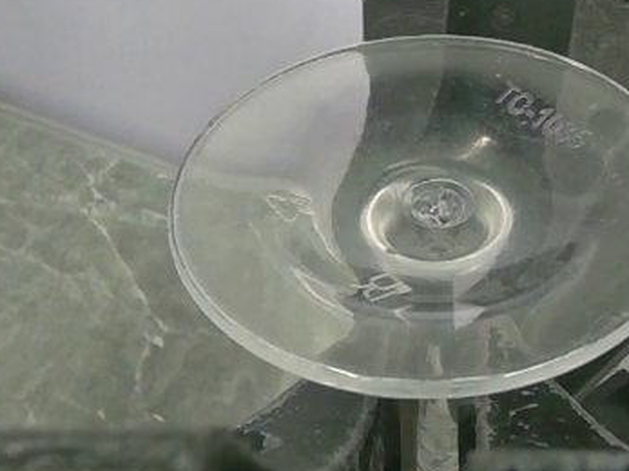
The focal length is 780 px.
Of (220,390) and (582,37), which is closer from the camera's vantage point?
(582,37)

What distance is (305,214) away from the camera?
108 millimetres

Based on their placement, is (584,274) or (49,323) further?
(49,323)

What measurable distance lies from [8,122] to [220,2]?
268mm

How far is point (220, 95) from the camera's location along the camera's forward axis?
825 millimetres

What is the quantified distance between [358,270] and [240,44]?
2.327 feet

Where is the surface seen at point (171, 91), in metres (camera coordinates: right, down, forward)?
(-0.142, -0.149, 0.850)

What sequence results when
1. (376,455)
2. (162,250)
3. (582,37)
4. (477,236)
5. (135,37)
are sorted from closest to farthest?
(376,455) → (477,236) → (582,37) → (162,250) → (135,37)

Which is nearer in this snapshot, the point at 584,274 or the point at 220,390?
the point at 584,274

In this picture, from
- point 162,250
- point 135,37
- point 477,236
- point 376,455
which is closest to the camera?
point 376,455

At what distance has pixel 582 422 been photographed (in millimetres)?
81

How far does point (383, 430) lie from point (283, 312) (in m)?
0.018

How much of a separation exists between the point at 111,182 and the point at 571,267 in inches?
30.08

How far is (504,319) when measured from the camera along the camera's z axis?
9.1cm

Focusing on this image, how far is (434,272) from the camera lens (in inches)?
4.01

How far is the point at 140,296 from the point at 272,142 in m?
0.615

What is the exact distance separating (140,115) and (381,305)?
2.694ft

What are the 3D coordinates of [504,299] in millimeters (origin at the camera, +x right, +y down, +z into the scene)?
(23, 8, 94)

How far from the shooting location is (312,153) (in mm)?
114

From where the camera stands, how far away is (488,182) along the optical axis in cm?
11.0

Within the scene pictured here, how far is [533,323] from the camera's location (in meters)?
0.088

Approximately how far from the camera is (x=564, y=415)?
0.082 metres

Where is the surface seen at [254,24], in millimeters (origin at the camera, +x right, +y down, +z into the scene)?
(-53, -200, 761)
